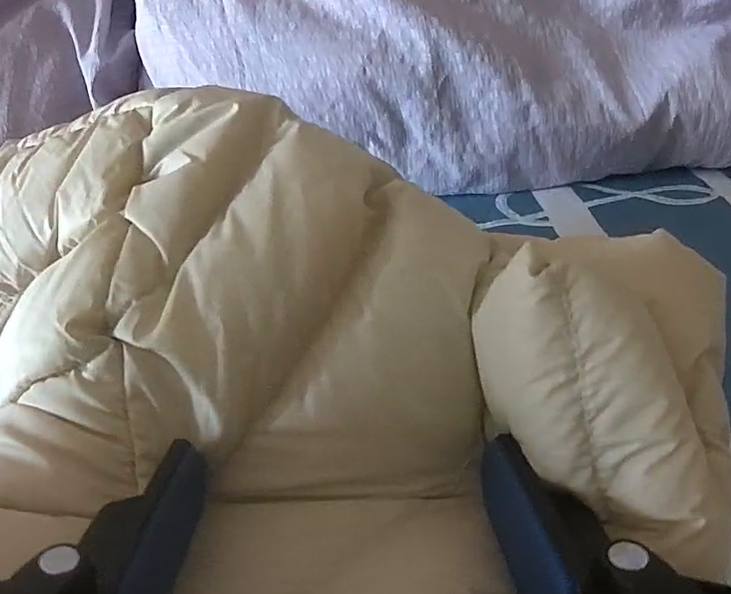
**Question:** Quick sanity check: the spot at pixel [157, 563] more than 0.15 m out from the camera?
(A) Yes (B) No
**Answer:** B

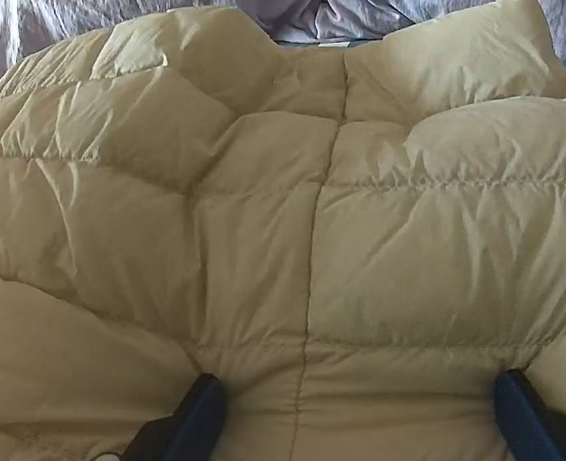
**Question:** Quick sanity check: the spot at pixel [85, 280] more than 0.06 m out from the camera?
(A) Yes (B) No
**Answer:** A

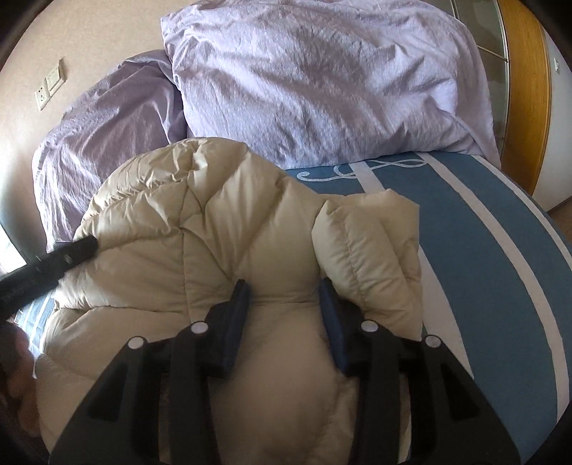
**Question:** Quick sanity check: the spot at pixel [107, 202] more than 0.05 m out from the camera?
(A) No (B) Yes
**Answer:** B

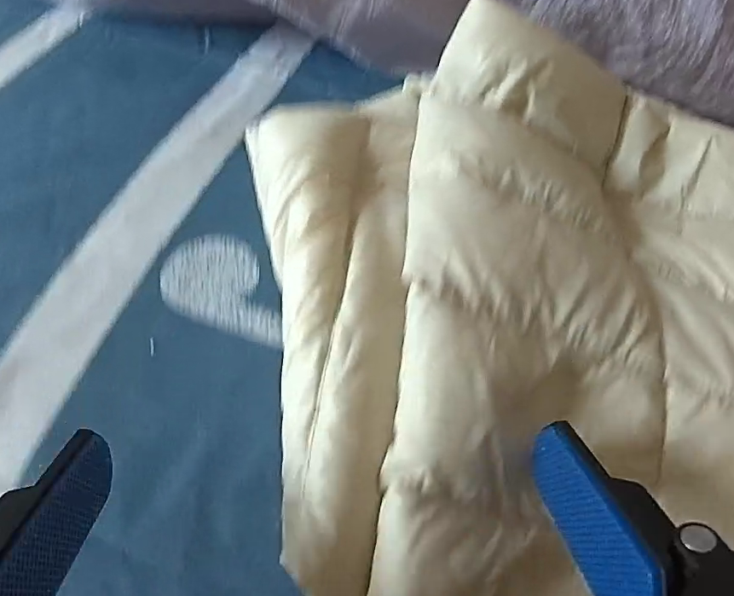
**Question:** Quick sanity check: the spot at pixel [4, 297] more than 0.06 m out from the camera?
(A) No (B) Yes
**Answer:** B

